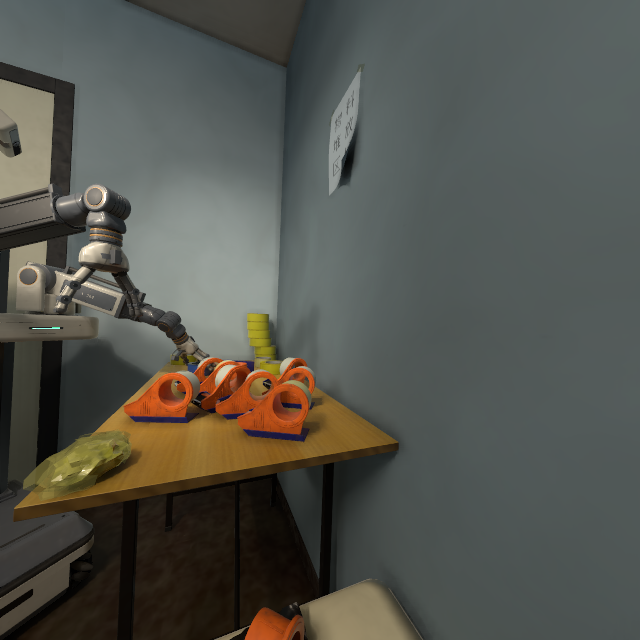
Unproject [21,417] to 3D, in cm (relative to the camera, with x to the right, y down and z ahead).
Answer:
(-139.7, 45.6, 121.6)

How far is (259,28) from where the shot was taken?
4.826 feet

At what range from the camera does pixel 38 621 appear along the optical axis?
81.4cm

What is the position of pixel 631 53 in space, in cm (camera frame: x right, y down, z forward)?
(31.2, -26.7, 26.0)

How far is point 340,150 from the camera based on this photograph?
877 mm

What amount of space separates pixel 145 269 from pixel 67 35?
1.171m

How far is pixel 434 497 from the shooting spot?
0.464 m

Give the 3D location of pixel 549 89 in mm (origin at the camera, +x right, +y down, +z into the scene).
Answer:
(287, -288, 324)

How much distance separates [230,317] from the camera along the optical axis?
5.143ft

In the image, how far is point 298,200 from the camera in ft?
4.346

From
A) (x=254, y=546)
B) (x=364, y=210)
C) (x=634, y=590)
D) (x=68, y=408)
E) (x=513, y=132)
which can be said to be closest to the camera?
(x=634, y=590)

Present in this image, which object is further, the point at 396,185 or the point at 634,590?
the point at 396,185

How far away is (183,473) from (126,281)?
0.471 m

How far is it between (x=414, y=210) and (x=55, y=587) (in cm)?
153.7

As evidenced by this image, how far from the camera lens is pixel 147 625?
0.814 metres

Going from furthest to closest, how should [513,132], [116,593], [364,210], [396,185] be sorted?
[116,593] → [364,210] → [396,185] → [513,132]

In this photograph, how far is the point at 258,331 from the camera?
1500mm

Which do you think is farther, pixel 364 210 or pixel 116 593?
pixel 116 593

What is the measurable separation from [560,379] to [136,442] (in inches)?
27.25

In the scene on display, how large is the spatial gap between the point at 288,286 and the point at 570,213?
1232mm

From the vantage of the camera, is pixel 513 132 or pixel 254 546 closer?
pixel 513 132

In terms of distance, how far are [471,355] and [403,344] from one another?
0.158 metres

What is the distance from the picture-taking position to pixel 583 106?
293 millimetres
